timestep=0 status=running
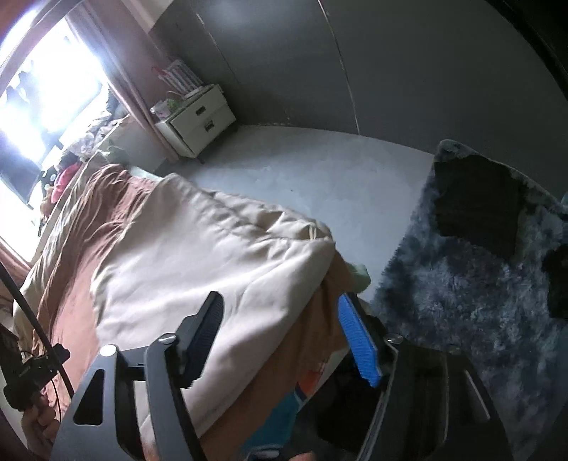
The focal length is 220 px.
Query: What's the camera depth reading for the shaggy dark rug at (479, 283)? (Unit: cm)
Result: 45.6 cm
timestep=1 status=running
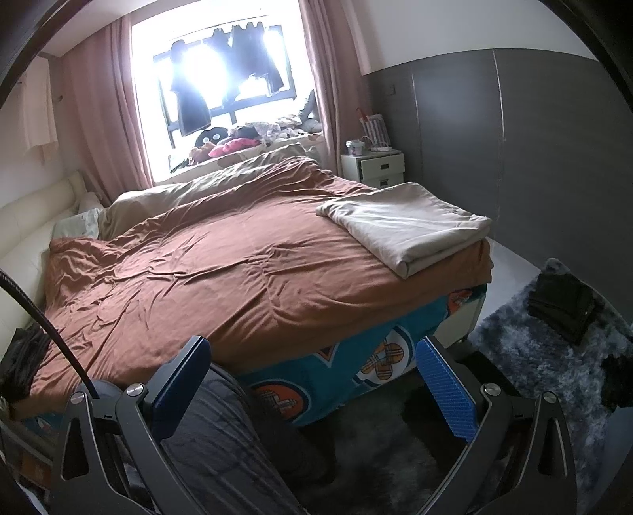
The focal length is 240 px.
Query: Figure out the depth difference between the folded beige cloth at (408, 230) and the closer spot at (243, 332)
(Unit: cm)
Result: 8.9 cm
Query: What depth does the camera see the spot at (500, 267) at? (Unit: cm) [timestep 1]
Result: 100.3 cm
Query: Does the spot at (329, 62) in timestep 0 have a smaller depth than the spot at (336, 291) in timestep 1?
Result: no
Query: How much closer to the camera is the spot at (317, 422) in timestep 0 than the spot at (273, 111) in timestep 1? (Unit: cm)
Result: 166.6 cm
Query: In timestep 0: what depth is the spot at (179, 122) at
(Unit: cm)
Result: 99.4 cm
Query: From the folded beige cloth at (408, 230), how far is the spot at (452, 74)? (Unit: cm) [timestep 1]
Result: 117.5 cm
